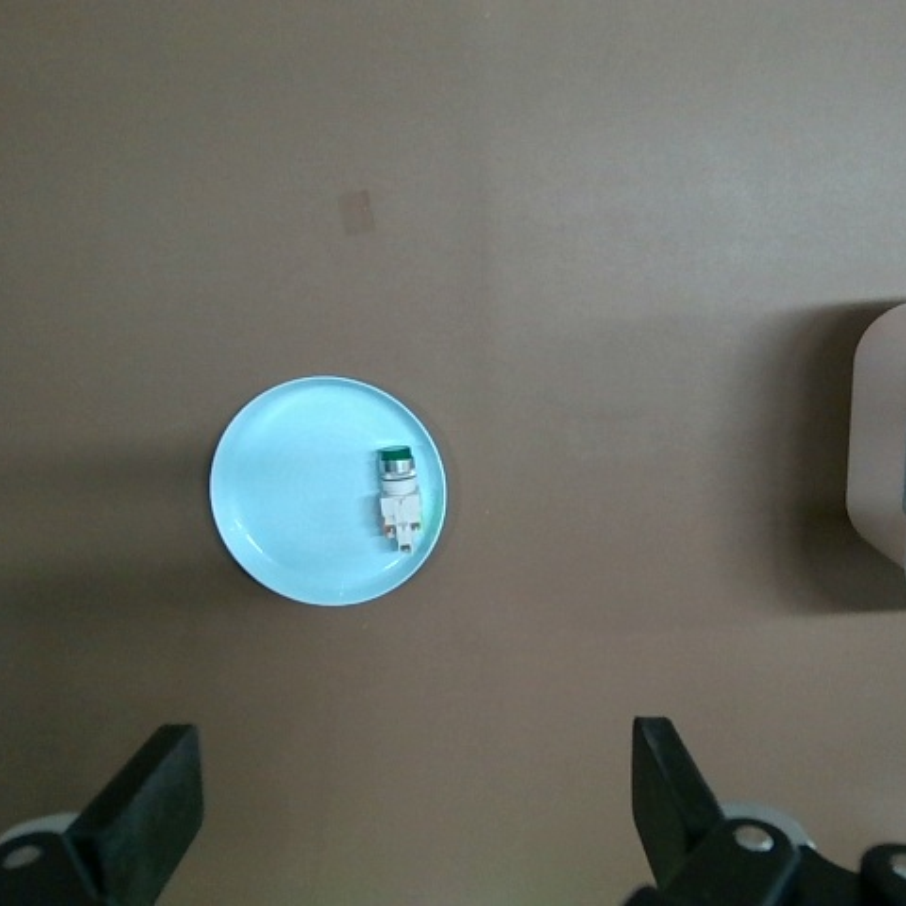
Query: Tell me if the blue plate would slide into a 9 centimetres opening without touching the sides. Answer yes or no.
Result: No
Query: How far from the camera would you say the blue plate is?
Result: 58.2 centimetres from the camera.
